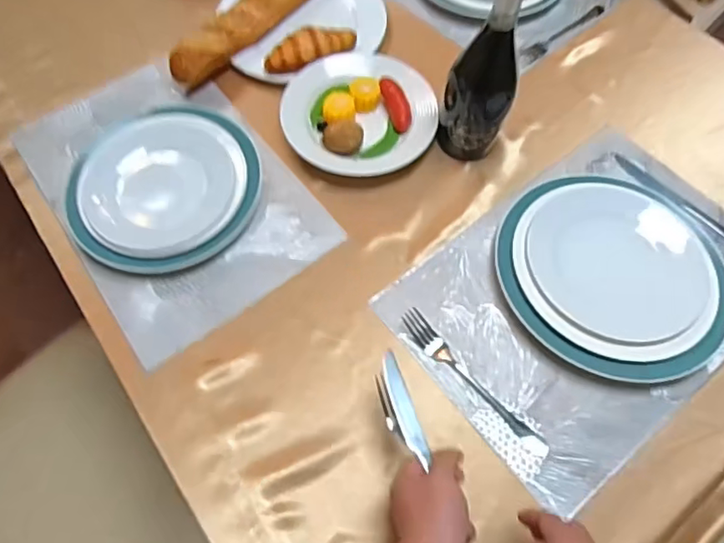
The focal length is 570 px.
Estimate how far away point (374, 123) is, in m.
0.812
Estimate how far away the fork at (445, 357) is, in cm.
64.7
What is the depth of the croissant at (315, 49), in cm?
89.3
